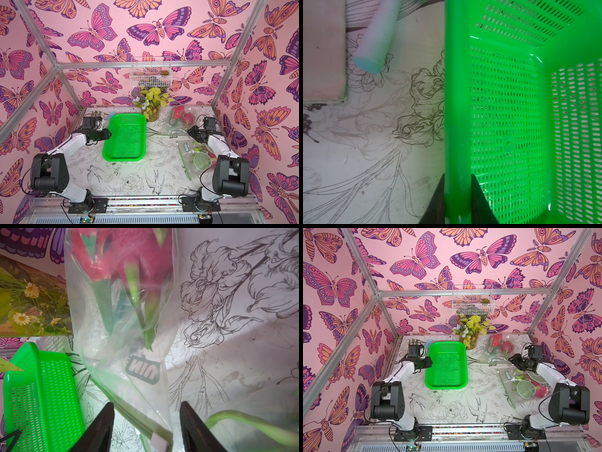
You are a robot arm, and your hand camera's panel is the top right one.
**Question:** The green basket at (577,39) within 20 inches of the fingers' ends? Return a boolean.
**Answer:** True

